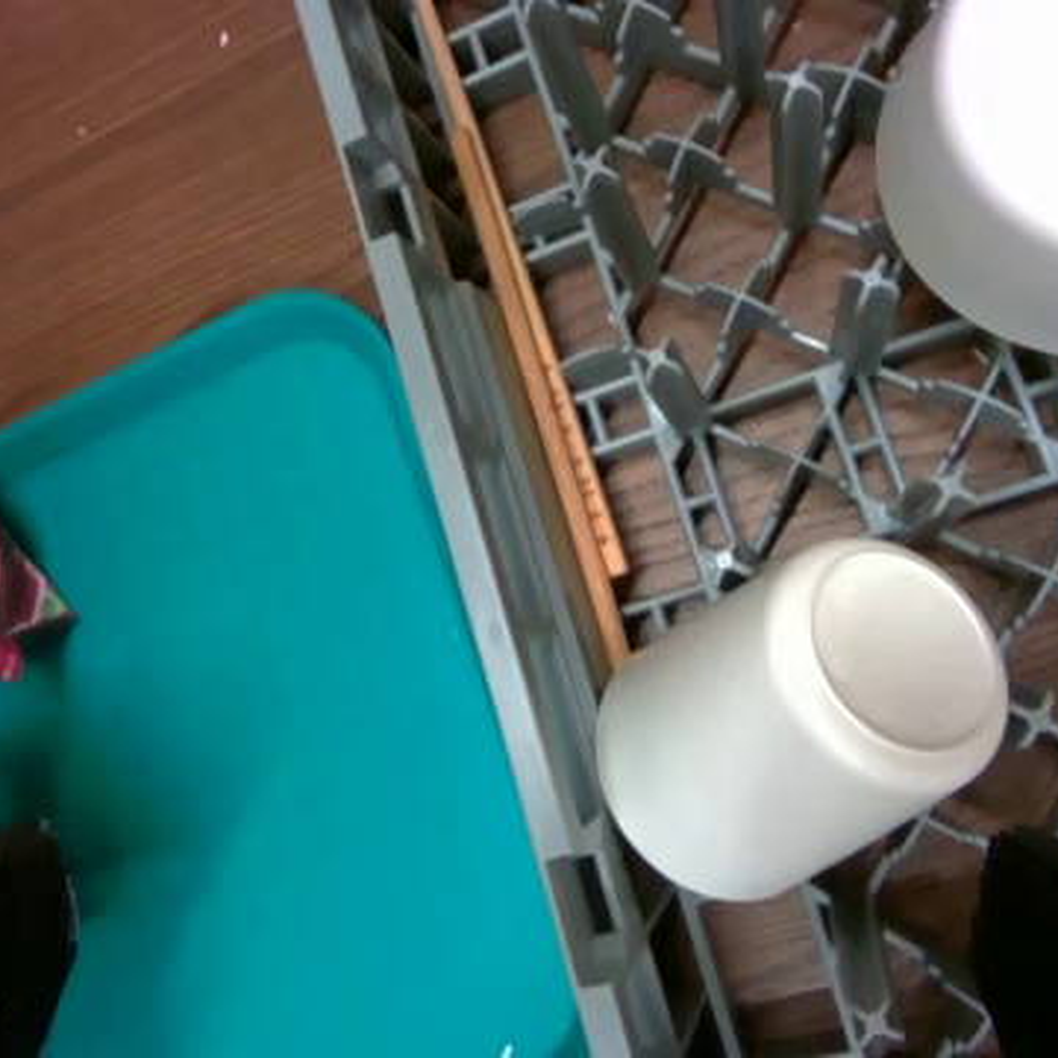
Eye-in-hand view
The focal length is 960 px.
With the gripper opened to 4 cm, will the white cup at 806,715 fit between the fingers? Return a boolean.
False
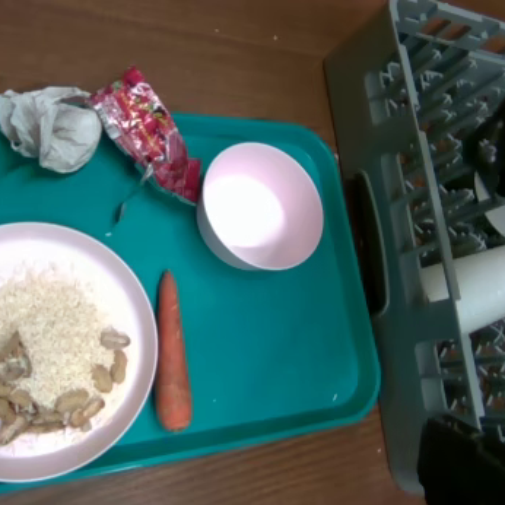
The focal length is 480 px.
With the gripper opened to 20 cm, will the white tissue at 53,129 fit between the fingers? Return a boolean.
True
